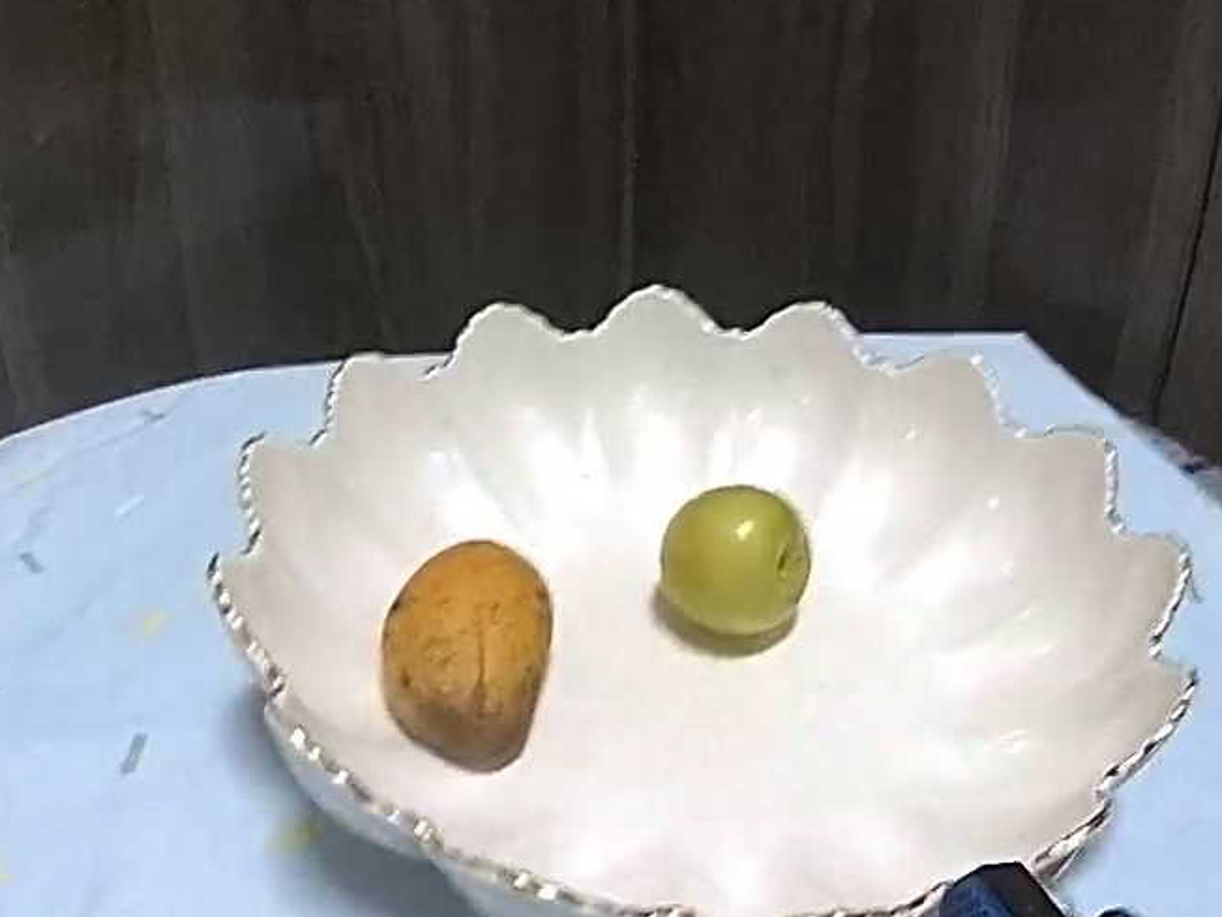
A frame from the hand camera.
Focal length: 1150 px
Question: For a grab at the centre of this view, which way would the grab be too far relative to the white scalloped bowl located at <998, 771>, right or left?
Answer: left

Question: Seen from the camera, does reaching the brown kiwi located at <471, 655> from its left put the hand between the green plum located at <730, 565> and the brown kiwi located at <471, 655>?
Answer: no

Question: If I nudge the brown kiwi located at <471, 655> closer to the green plum located at <730, 565>, which way does it travel in the photo, right or left?
Answer: right

Question: Sliding the white scalloped bowl located at <998, 771> straight sideways out of the frame, which way is the longer trip, left or right?
Answer: left

